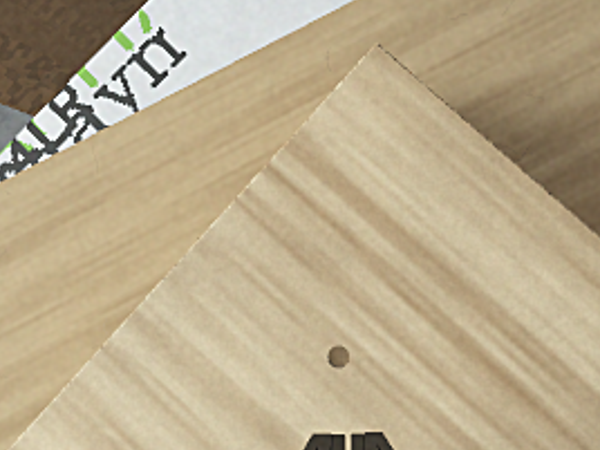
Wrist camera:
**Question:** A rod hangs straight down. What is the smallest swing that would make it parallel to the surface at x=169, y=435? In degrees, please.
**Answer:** 90 deg

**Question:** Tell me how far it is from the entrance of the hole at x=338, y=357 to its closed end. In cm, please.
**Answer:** 0.3 centimeters

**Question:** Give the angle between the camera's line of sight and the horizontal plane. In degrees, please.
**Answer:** 83 deg

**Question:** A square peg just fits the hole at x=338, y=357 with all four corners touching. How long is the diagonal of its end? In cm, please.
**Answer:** 0.5 centimeters

